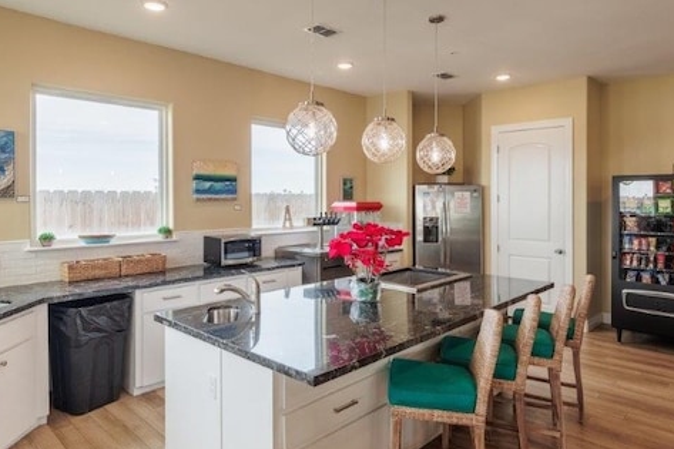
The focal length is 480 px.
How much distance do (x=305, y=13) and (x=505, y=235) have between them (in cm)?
367

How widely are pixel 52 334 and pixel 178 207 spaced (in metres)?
1.50

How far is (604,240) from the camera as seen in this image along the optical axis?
18.2 feet

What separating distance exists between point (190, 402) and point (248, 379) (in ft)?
1.82

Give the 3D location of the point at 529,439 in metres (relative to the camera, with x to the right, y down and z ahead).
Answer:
(1.18, 1.32, 3.02)

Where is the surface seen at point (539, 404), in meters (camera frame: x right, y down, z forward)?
(1.31, 1.16, 3.19)

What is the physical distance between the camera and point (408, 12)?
3.38m

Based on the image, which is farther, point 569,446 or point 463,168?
point 463,168

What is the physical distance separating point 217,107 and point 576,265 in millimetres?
4101

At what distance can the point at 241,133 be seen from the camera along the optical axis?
481 cm

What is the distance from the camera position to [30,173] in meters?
3.48

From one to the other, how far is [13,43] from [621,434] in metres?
4.82

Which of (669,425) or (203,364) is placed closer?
(203,364)

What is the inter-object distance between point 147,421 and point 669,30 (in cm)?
477

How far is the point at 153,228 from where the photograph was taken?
4233mm

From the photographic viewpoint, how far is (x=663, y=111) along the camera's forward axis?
16.8 feet

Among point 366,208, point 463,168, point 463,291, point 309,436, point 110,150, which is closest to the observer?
point 309,436

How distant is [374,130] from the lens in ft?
11.1

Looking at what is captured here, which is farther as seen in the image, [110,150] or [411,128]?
[411,128]

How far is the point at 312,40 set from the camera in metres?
3.99

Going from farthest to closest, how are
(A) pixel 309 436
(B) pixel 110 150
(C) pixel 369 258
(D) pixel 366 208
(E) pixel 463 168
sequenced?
(E) pixel 463 168, (D) pixel 366 208, (B) pixel 110 150, (C) pixel 369 258, (A) pixel 309 436

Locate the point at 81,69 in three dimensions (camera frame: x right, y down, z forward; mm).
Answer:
(-1988, -1211, 3680)

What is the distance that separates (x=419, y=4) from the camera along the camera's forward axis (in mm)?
3257
